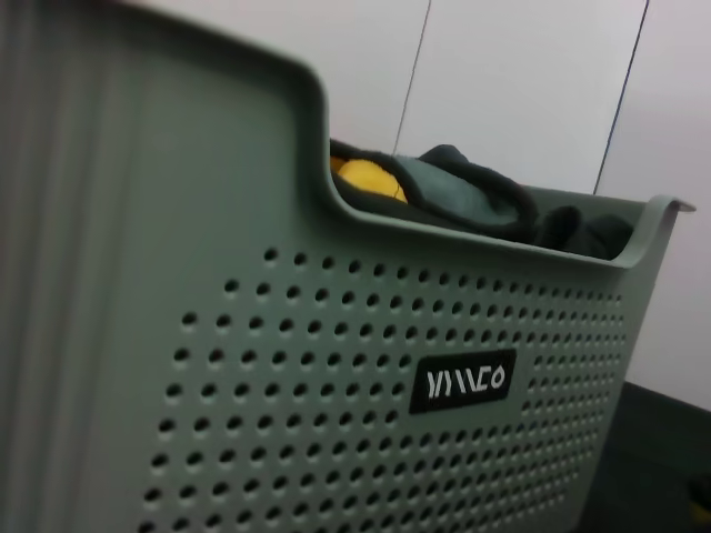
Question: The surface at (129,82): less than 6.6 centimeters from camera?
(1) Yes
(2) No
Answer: 2

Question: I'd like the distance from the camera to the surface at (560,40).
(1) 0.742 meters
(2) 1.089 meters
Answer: 1

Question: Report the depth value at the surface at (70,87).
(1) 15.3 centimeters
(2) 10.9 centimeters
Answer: 1

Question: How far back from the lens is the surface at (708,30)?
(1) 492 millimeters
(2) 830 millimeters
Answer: 2

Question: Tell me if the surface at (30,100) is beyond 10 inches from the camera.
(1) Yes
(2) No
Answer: 2

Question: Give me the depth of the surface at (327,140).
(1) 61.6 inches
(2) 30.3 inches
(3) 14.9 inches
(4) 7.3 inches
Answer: 4

